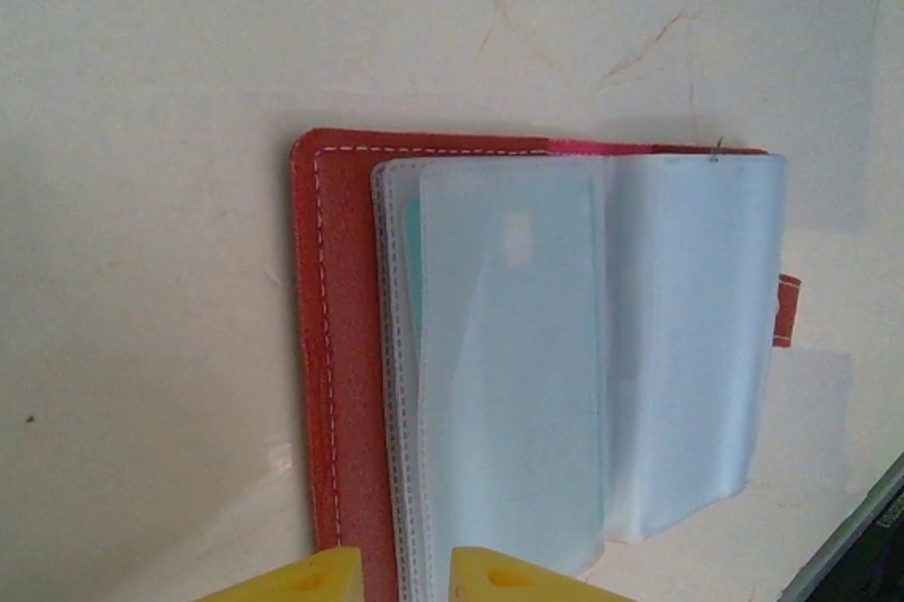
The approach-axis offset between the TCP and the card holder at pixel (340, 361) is 3 centimetres.
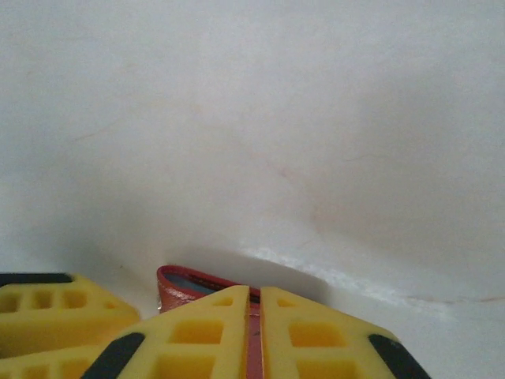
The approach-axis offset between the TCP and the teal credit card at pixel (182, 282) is 4 centimetres.
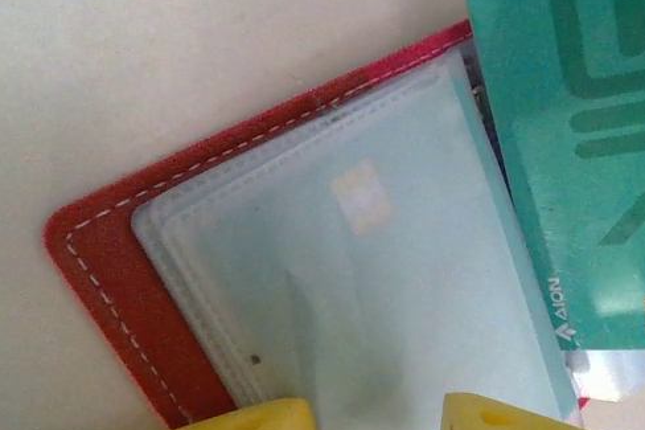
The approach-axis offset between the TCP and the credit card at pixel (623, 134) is 2 centimetres.
